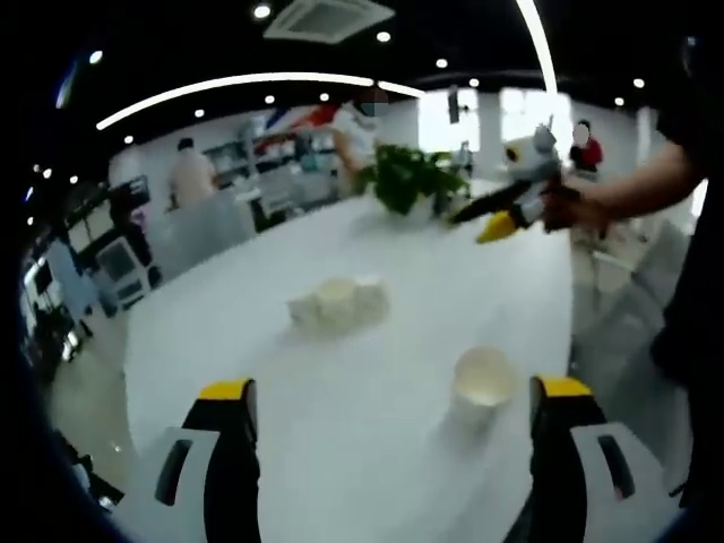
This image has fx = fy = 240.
1. Give me the direct distance from pixel x=355, y=341 to the white worktop seen at x=338, y=395. A rough figure will do. Reply in plain English.
I get 113 mm.
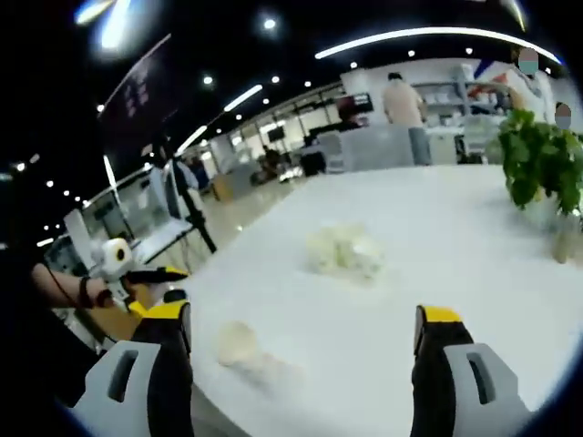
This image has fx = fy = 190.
2. Give me the direct distance from pixel x=445, y=234 to pixel x=353, y=321. A rough figure will do. Reply in plain English.
I get 321 mm.
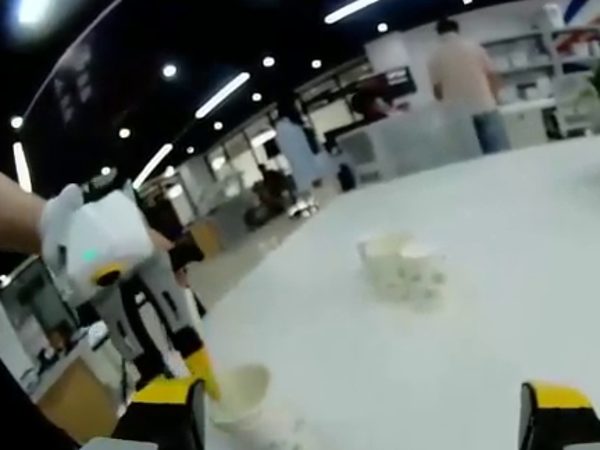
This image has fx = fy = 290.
3. Give me the direct distance from pixel x=168, y=200 to the desk seen at x=567, y=290. A rough figure will do. Reply in plain English.
I get 5901 mm.
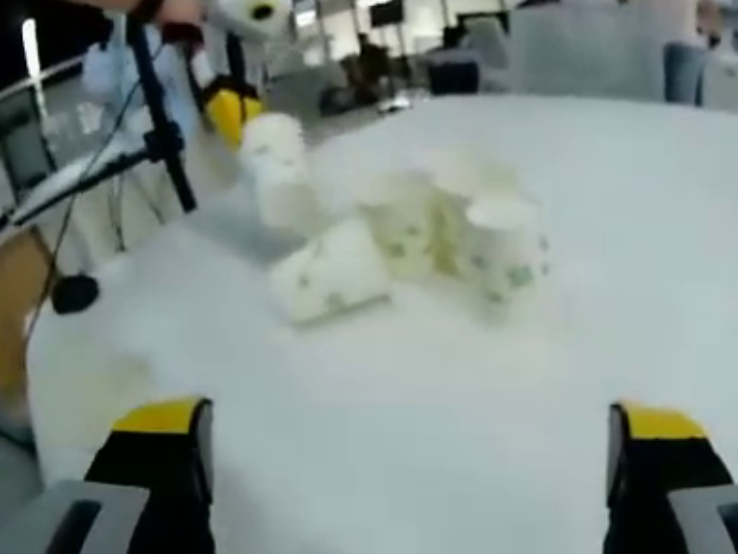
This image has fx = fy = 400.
4. Give me the direct distance from the black stand seen at x=159, y=129 to the tipped cup seen at x=330, y=277. A rough figure will do. Reply in plain English.
I get 607 mm.
